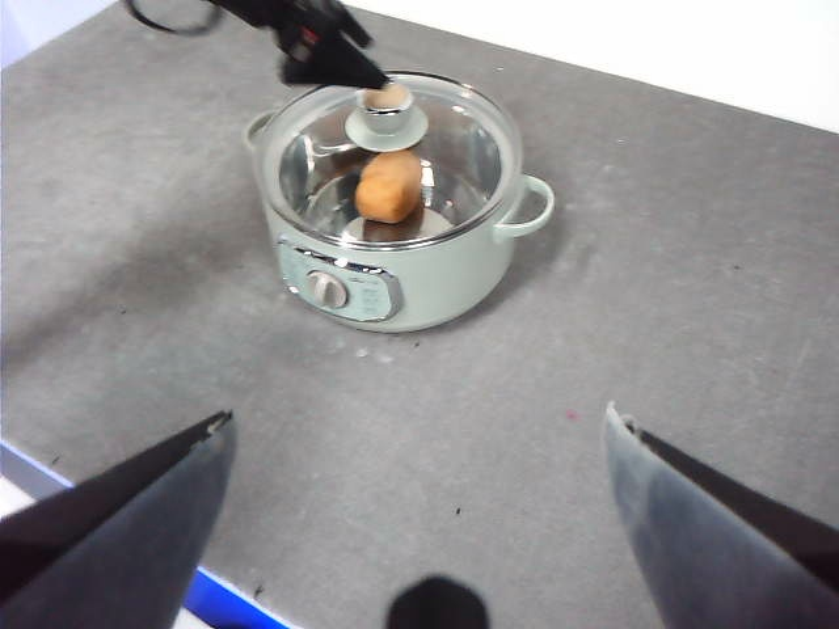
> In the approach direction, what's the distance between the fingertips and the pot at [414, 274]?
366 millimetres
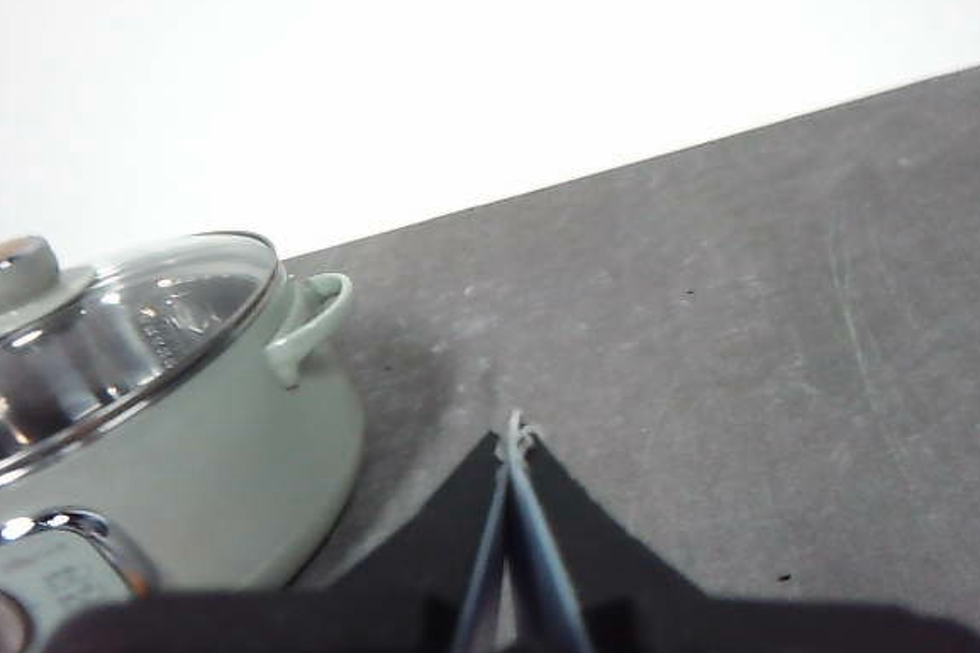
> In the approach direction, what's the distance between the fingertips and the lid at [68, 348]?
253 millimetres
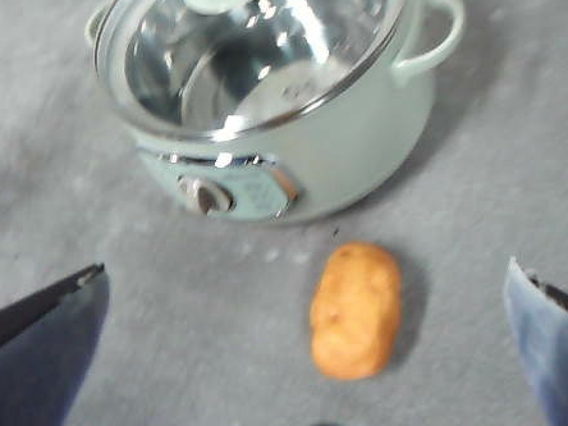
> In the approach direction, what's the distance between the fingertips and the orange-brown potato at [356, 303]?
203 millimetres
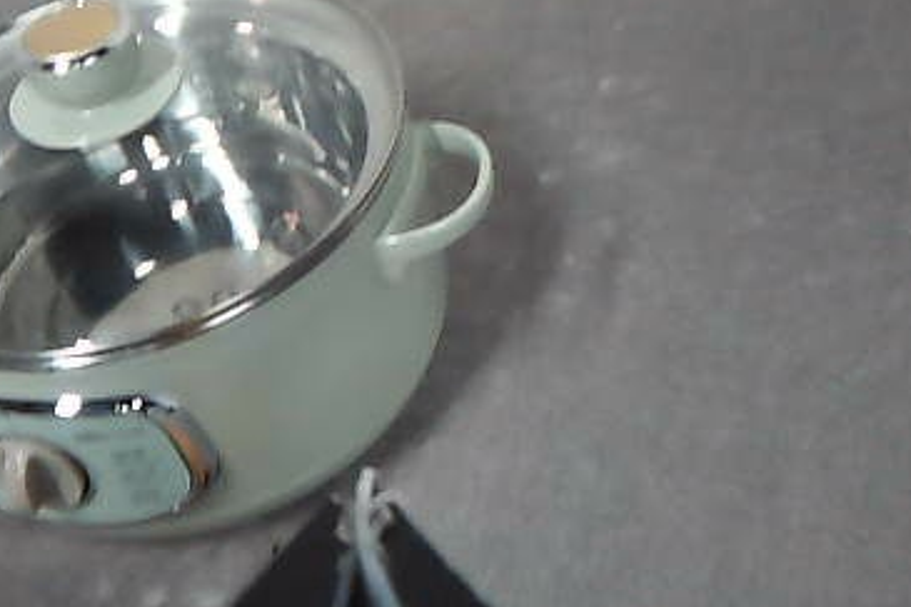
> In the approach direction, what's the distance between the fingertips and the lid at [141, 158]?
423 millimetres
